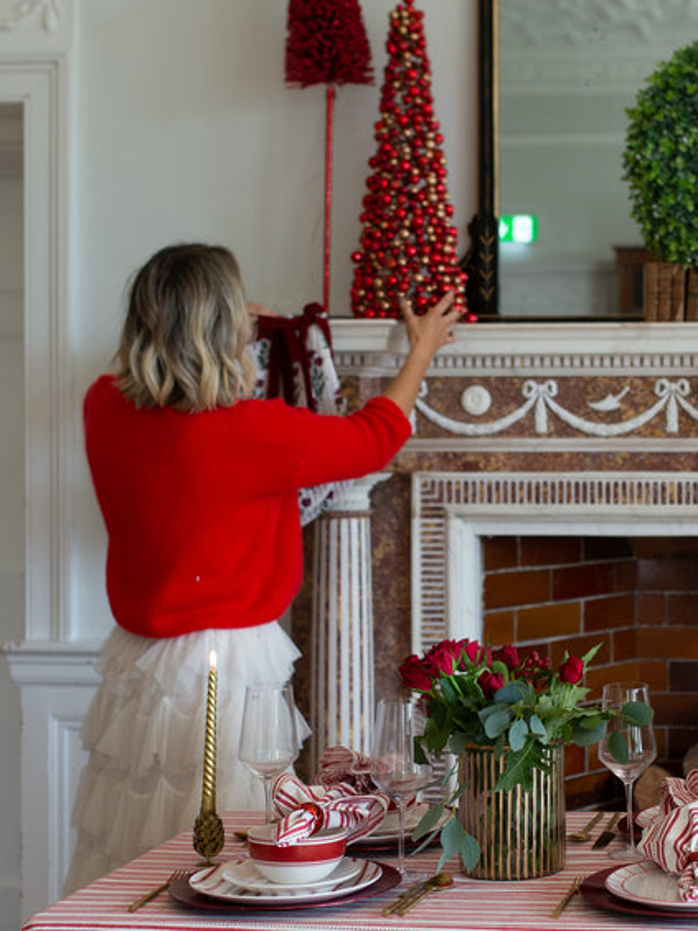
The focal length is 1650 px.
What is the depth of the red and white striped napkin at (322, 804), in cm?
210.7
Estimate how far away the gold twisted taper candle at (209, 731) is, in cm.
217.0
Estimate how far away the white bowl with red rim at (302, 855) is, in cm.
201.0
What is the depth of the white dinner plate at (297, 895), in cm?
202.1
